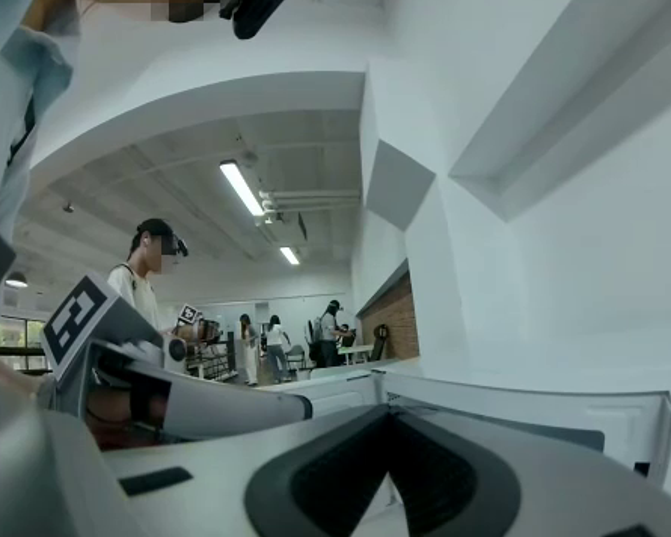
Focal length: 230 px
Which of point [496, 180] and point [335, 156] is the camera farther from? Point [335, 156].
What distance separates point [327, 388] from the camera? Looks like 11.4 inches.
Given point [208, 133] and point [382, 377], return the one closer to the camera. Point [382, 377], by the look of it.
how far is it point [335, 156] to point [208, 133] 58.5 inches or so.
